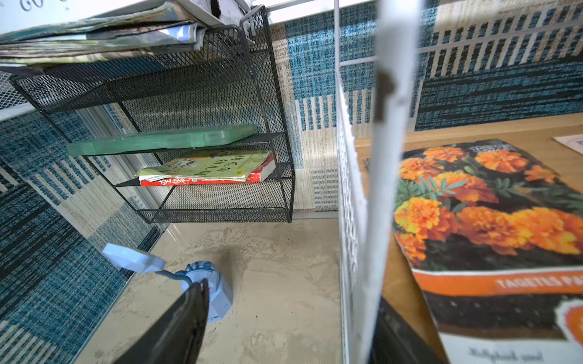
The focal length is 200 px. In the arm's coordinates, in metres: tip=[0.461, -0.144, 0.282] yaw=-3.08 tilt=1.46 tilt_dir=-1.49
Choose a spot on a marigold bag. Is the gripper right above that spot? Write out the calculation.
Marigold bag: at (488, 220)
Going straight down, the gripper lands at: (288, 311)
Gap right in the image: about 0.116 m
Gap up in the image: about 0.030 m
Image right, in the arm's axes = (cos(yaw), sin(yaw)) = (cos(-3.08), sin(-3.08)) = (-0.998, -0.062)
Image up, in the arm's axes = (-sin(yaw), cos(yaw)) = (0.062, -0.998)
Move = gap right * image right + gap up * image up = 0.116 * (-0.998, -0.062) + 0.030 * (0.062, -0.998) = (-0.114, -0.037) m
New position = tip + move = (0.461, -0.144) + (-0.114, -0.037) = (0.347, -0.181) m
Length of the move = sqrt((-0.114)^2 + (-0.037)^2) = 0.120 m
Lined up (within 0.02 m)? 0.120 >= 0.02, so no
